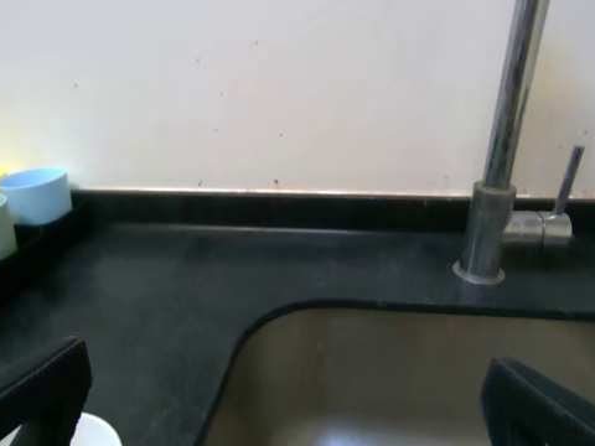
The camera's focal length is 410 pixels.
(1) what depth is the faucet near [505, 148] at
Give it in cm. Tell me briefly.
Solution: Approximately 36.5 centimetres.
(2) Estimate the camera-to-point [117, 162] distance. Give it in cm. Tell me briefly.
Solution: About 51.5 centimetres from the camera.
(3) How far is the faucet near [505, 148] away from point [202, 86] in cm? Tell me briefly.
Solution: I'd say 32.2 centimetres.
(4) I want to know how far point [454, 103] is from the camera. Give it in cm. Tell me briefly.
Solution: The camera is 44.3 centimetres from point [454, 103].
